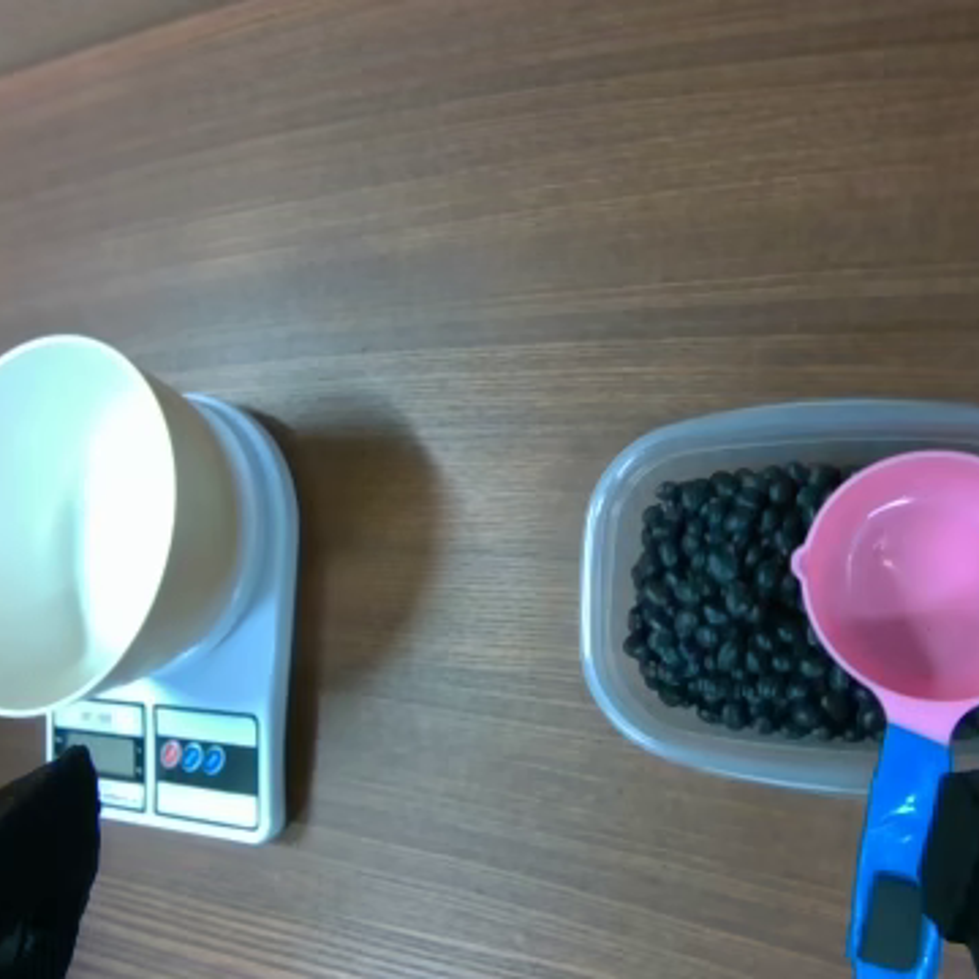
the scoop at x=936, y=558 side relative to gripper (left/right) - Right.
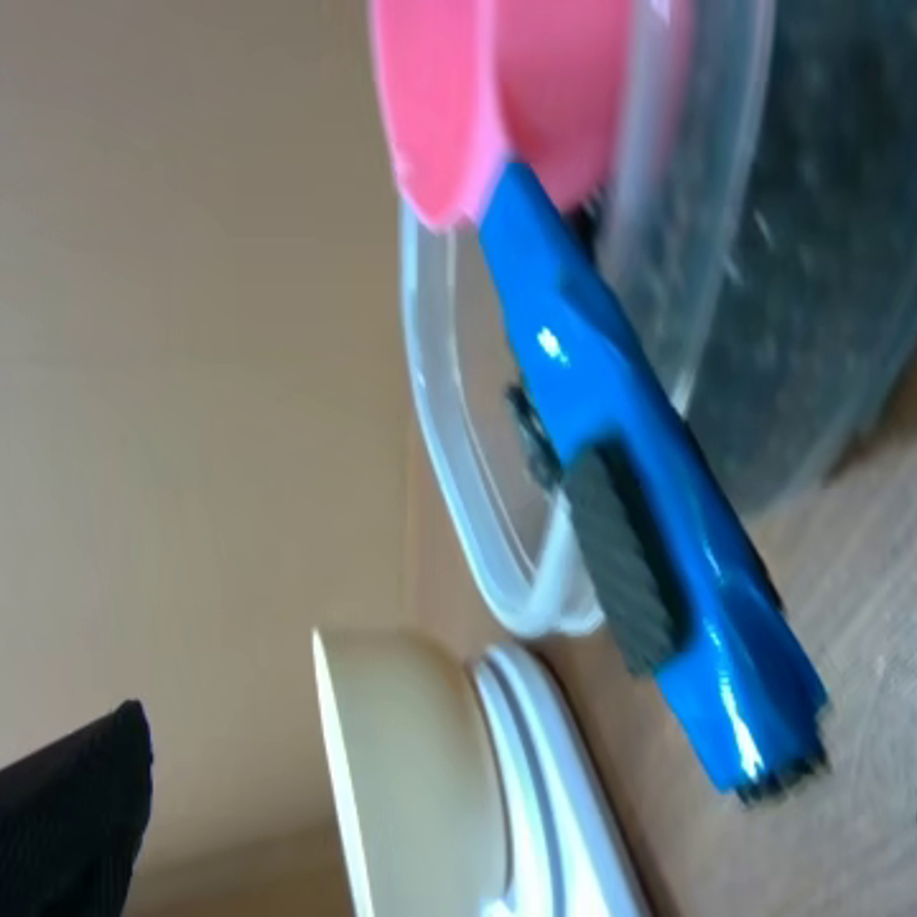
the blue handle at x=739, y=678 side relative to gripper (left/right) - Right.
